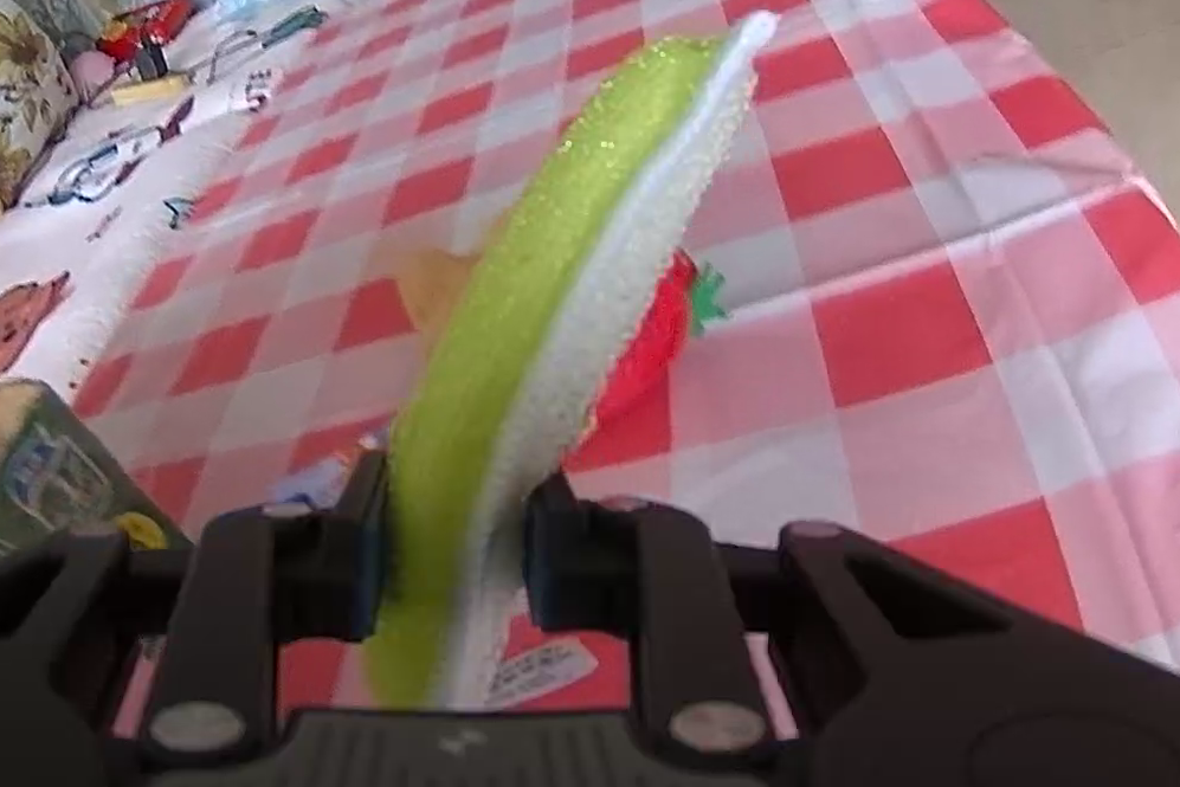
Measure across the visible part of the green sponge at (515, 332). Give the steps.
Physical span: about 2.2 cm
Endpoints: (457, 306), (608, 374)
Span in the image = sqrt((608 - 457)^2 + (374 - 306)^2) = 166 px
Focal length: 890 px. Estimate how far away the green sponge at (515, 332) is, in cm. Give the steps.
Distance = focal length * physical span / span in the image = 890 * 2.2 / 166 = 11.8 cm
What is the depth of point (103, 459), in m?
0.31
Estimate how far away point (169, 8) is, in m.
1.79
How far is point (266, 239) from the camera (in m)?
0.57
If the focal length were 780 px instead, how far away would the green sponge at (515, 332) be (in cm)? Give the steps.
Distance = focal length * physical span / span in the image = 780 * 2.2 / 166 = 10.3 cm
